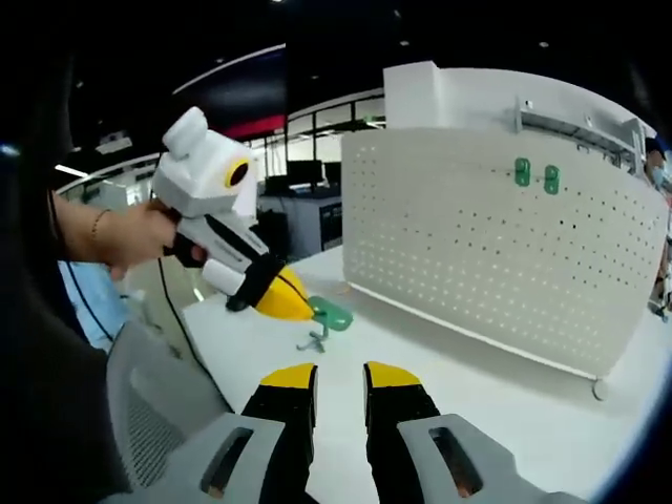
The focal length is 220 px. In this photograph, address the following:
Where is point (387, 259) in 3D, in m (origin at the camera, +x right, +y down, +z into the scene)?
(0.102, -0.001, 0.467)

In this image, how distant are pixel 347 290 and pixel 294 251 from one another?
226.5cm

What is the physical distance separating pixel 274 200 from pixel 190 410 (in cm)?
271.7

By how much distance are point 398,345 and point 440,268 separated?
0.16 m

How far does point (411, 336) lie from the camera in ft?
1.28

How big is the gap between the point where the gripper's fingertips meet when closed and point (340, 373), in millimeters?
229

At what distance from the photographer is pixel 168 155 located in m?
0.12

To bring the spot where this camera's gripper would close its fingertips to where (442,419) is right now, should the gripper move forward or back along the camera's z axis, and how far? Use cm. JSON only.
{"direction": "back", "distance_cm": 7.6}

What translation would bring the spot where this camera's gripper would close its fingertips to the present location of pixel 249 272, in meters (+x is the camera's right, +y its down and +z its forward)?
(-0.079, -0.046, 0.028)

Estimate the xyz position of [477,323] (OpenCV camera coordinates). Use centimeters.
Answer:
(26.4, 12.2, 35.7)

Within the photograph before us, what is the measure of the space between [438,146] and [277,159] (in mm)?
5434

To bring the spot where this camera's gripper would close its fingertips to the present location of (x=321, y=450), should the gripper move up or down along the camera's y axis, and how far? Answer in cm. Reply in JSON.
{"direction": "down", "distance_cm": 17.7}

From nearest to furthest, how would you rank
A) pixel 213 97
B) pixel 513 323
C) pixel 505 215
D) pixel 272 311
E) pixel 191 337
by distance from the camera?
pixel 272 311, pixel 505 215, pixel 513 323, pixel 191 337, pixel 213 97

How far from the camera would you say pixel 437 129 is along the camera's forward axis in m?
0.30

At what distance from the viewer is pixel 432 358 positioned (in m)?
0.33

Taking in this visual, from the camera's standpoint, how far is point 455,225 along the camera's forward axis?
34.1cm

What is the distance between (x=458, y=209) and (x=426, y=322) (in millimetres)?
236

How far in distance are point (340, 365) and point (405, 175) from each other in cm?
35.1

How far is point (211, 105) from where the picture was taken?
1.819 feet

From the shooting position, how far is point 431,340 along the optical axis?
14.80 inches

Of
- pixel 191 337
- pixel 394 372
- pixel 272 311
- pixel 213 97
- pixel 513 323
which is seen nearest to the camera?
pixel 394 372

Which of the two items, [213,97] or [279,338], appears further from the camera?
[213,97]

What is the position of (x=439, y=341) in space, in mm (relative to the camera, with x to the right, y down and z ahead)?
(187, 154, 370)

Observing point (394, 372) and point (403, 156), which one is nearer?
point (394, 372)

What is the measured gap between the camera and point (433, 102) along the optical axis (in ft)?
6.46

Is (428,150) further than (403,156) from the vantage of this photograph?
No

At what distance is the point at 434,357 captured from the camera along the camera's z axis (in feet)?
1.10
